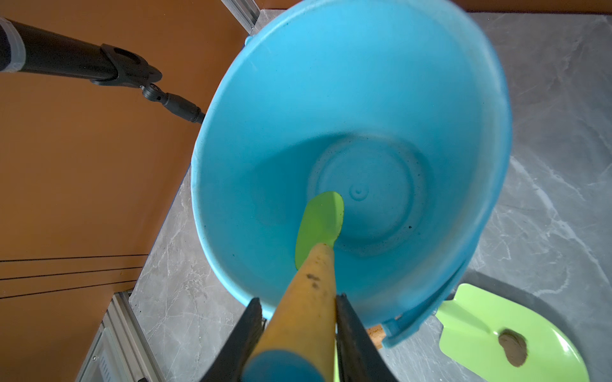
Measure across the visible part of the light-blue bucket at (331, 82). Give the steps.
Real span ≈ 20.3 cm
Opposite edges: (205, 121), (499, 194)
Span in the image = sqrt((499 - 205)^2 + (194 - 121)^2) = 303 px
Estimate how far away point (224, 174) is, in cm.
19.9
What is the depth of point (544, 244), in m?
0.199
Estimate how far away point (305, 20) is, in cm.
16.4
